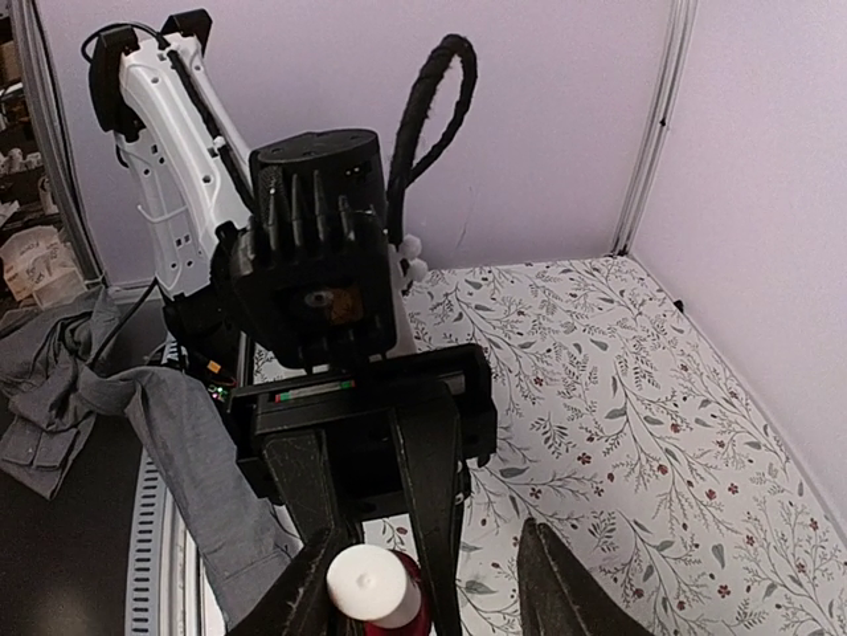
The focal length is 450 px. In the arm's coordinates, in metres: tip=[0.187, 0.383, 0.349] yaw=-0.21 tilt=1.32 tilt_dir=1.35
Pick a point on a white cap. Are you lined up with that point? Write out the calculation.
White cap: at (372, 588)
Going straight down, the gripper lands at: (426, 578)
Gap right in the picture ≈ -0.012 m
Gap up in the picture ≈ -0.016 m
Picture right, in the arm's axes = (cos(yaw), sin(yaw)) = (cos(-0.21), sin(-0.21)) = (0.978, -0.208)
Picture up, in the arm's axes = (-sin(yaw), cos(yaw)) = (0.208, 0.978)
Move = gap right × picture right + gap up × picture up = -0.012 × (0.978, -0.208) + (-0.016) × (0.208, 0.978) = (-0.015, -0.013) m
New position = tip + move = (0.187, 0.383) + (-0.015, -0.013) = (0.172, 0.370) m
Distance to move = √((-0.015)² + (-0.013)²) = 0.01985 m
Lined up (within 0.02 m)? 0.01985 < 0.02, so yes
